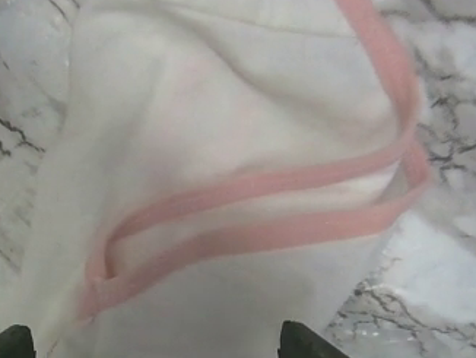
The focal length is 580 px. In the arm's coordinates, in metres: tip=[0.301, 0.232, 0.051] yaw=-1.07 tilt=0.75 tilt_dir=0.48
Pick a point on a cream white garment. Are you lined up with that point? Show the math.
Cream white garment: at (229, 171)
Going straight down, the gripper lands at: (155, 318)
Gap right in the image ≈ 0.023 m
Gap up in the image ≈ 0.043 m
Image right, in the arm's axes = (cos(yaw), sin(yaw)) = (cos(-1.07), sin(-1.07)) = (0.480, -0.877)
Image up, in the arm's axes = (-sin(yaw), cos(yaw)) = (0.877, 0.480)
Move = gap right · image right + gap up · image up = 0.023 · (0.480, -0.877) + 0.043 · (0.877, 0.480) = (0.049, 0.000) m
New position = tip + move = (0.301, 0.232) + (0.049, 0.000) = (0.350, 0.232) m
Length of the move = √(0.049² + 0.000²) = 0.049 m
Lined up (within 0.02 m)? 0.049 ≥ 0.02, so no
